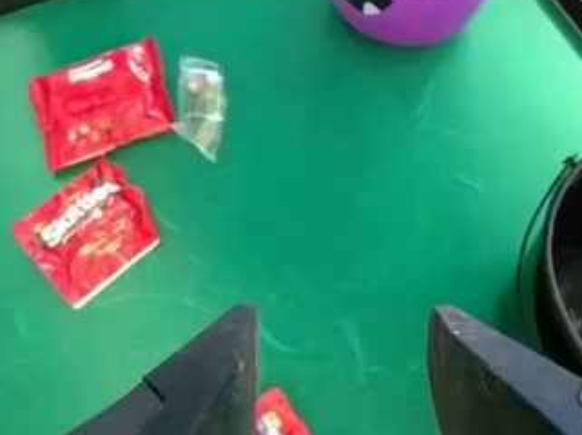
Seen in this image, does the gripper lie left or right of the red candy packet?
Right.
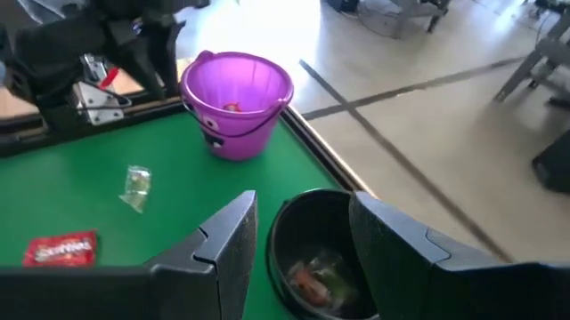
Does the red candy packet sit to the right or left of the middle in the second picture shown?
Left.
